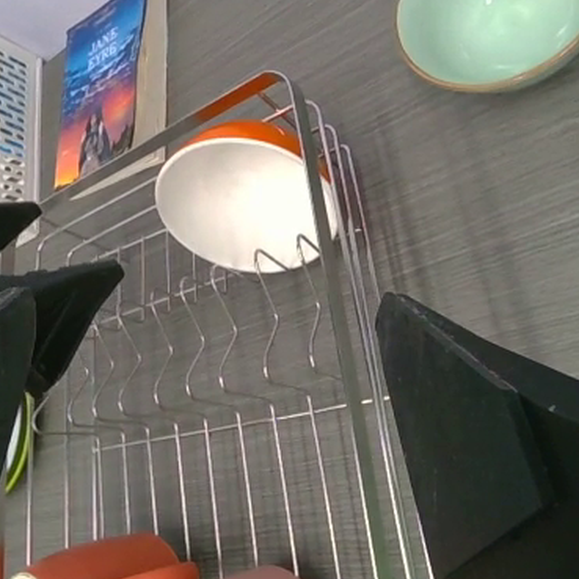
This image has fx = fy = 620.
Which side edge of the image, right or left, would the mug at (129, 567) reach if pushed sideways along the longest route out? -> right
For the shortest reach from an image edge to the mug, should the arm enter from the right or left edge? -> left
